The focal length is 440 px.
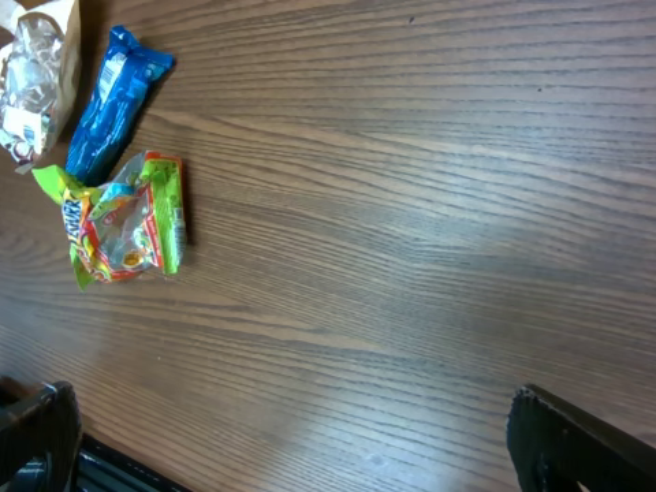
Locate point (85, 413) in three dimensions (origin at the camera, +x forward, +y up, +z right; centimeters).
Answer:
(48.3, -19.1, -27.7)

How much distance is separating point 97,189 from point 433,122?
0.29 m

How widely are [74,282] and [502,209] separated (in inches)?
17.33

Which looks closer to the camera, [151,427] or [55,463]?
[55,463]

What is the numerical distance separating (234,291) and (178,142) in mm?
152

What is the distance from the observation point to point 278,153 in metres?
0.38

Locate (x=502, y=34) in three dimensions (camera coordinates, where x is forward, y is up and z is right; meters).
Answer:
(0.313, 0.146, 0.119)

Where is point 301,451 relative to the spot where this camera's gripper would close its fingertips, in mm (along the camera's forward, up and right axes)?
(295, -147, -16)

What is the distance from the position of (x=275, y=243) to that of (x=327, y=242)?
4.8 cm

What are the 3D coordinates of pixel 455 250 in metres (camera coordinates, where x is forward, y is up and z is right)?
(0.334, -0.003, 0.093)

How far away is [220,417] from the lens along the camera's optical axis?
0.42m

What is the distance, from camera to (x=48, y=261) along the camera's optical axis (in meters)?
0.49

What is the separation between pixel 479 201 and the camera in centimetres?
32.6

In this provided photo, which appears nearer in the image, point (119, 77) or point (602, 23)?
point (602, 23)

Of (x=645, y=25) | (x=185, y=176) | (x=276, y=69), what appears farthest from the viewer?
(x=185, y=176)

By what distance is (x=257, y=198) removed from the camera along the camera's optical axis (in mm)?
387

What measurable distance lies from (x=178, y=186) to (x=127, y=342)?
0.605 feet

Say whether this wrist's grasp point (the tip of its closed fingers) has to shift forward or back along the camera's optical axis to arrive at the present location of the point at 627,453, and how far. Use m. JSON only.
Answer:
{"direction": "back", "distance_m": 0.027}

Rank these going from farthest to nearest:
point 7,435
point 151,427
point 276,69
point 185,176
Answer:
point 151,427, point 185,176, point 276,69, point 7,435

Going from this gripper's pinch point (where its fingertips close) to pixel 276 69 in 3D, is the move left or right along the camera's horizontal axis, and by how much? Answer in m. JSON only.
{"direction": "left", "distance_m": 0.036}

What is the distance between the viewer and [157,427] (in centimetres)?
44.7

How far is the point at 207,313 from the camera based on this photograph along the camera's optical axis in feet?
1.36

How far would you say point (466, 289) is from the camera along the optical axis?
13.12 inches

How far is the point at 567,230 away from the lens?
1.013 feet

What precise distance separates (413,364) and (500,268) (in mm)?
98

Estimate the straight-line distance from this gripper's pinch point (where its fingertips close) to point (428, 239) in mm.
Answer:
262

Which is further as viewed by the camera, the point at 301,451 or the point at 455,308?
the point at 301,451
